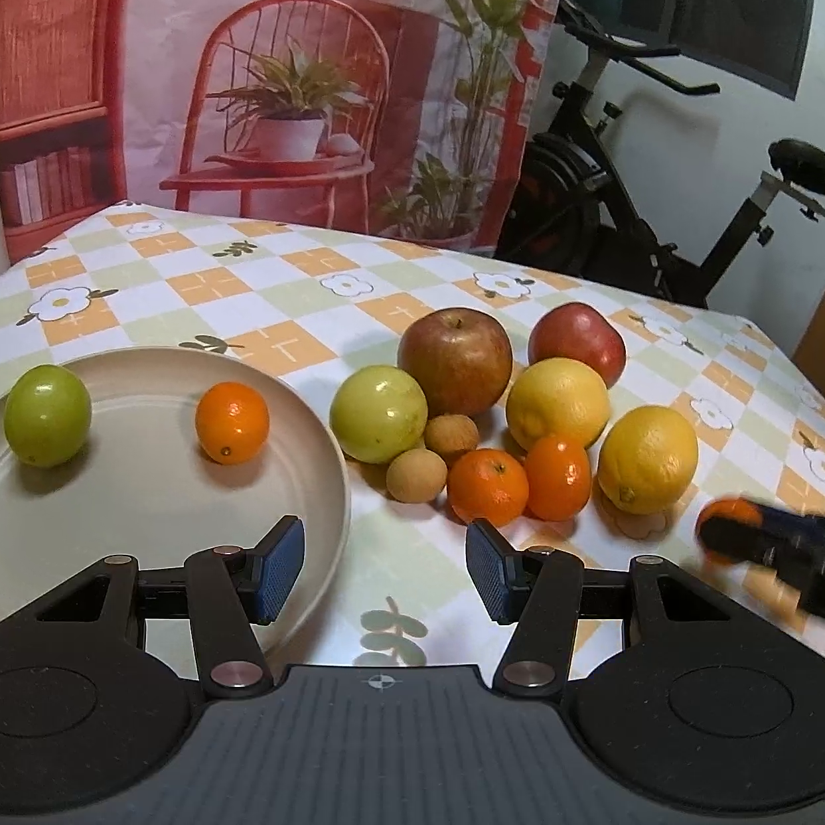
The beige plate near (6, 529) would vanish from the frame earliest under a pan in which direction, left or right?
right
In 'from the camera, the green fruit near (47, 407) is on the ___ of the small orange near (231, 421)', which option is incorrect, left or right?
right
